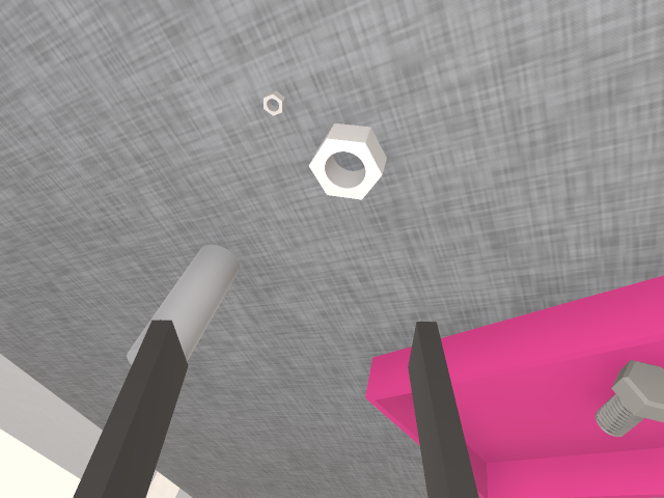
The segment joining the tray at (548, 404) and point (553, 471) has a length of 86 mm.
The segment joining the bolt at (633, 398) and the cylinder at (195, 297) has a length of 270 mm.
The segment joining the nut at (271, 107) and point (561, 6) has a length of 130 mm.
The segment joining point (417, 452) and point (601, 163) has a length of 337 mm.
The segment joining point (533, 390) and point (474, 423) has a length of 71 mm.
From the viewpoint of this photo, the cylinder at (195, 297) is 257 mm away.
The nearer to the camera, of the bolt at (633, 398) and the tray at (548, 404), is the bolt.
